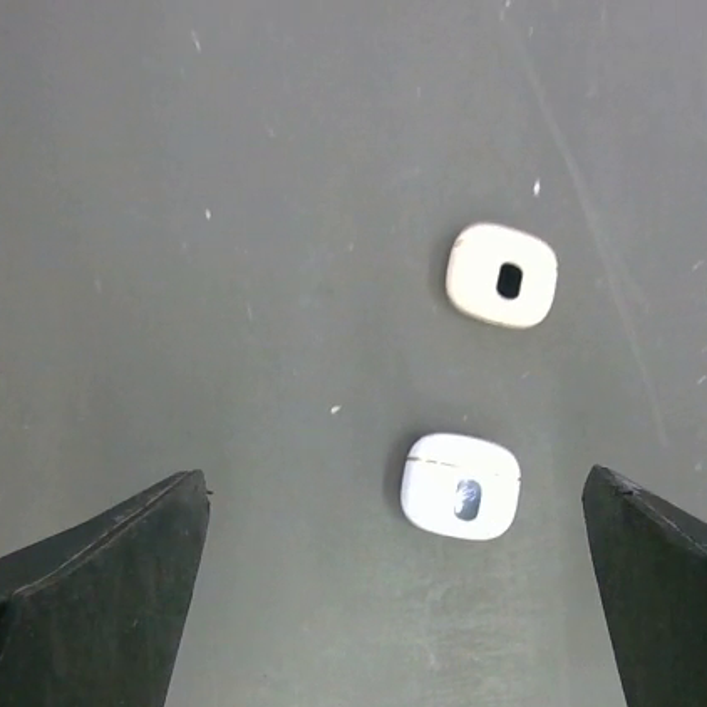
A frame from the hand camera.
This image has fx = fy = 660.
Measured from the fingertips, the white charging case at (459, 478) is 14.4 centimetres away.
